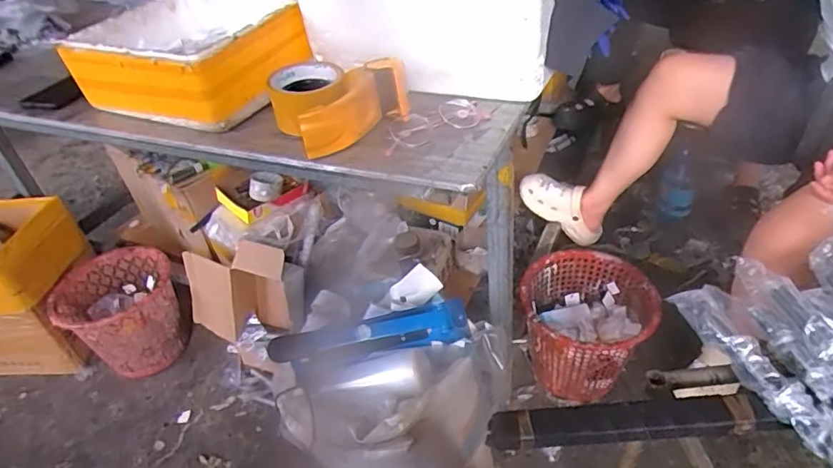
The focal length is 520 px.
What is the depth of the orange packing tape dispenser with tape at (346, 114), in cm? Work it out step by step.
Edges: (272, 108), (409, 108)
Real span ≈ 17.0 cm
Span in pixels = 409 − 272 = 137 px
Depth = focal length × real span / span in pixels = 520 × 17.0 / 137 = 64.5 cm
